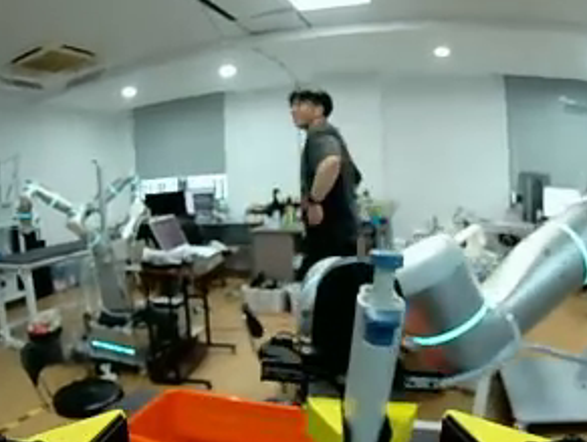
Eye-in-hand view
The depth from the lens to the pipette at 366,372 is 20.6 cm.
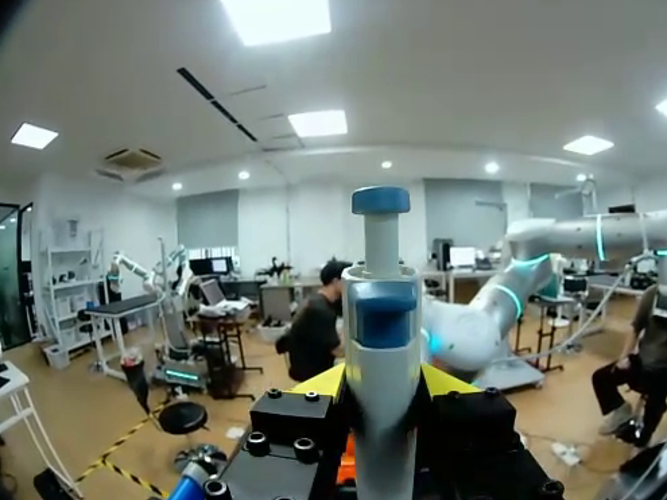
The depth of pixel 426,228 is 525.1 cm.
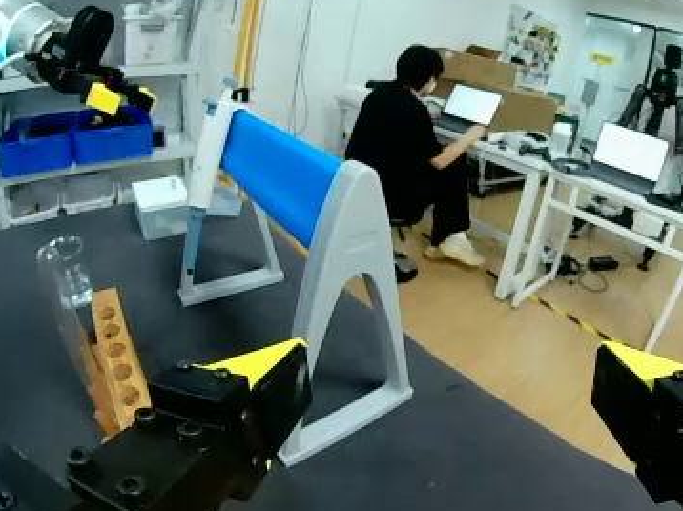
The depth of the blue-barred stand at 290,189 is 31.5 cm.
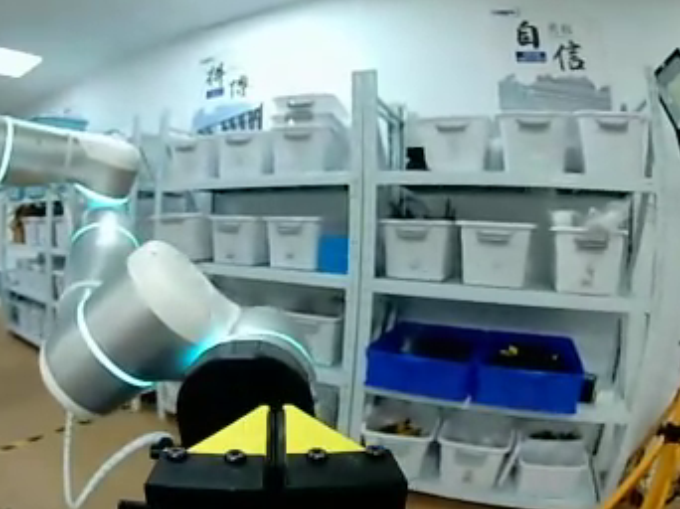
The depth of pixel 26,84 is 329.3 cm.
